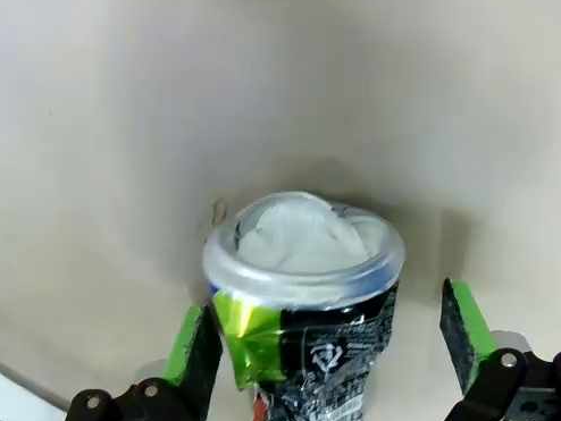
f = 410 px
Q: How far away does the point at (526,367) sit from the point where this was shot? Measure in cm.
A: 8.7
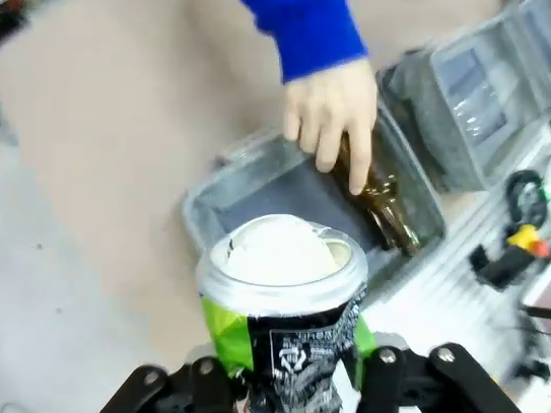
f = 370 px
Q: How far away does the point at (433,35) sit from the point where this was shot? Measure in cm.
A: 57.6
